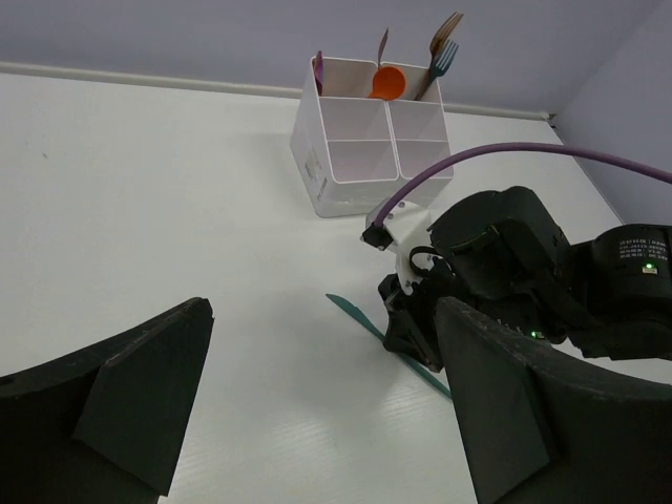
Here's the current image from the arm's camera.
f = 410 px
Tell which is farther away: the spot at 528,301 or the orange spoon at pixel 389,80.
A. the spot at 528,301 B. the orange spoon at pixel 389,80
B.
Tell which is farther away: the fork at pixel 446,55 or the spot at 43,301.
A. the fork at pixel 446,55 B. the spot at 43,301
A.
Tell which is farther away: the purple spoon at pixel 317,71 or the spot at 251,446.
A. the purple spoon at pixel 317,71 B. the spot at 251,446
A.
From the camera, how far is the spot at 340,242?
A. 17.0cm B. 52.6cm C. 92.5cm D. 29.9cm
B.
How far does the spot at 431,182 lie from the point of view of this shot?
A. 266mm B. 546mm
B.
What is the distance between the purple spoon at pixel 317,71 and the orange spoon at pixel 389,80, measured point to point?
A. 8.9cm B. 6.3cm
A.
